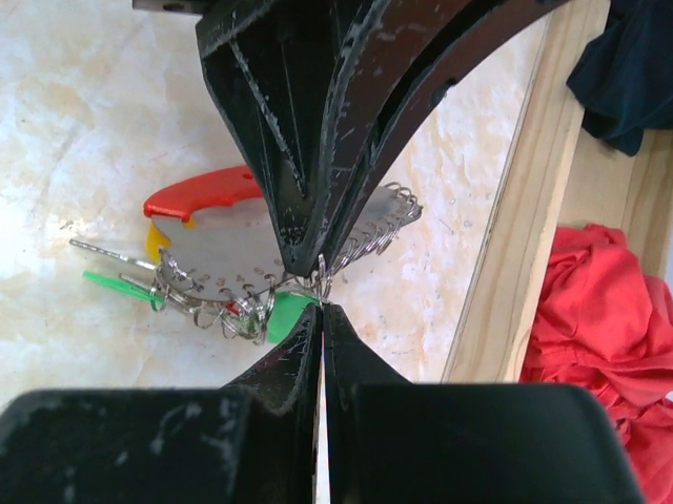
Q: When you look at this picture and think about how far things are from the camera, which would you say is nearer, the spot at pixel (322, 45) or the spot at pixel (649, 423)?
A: the spot at pixel (322, 45)
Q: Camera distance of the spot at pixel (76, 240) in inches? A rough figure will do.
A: 7 in
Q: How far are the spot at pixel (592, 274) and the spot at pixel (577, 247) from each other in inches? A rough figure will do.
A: 1 in
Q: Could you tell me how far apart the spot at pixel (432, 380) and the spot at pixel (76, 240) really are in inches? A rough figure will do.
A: 10 in
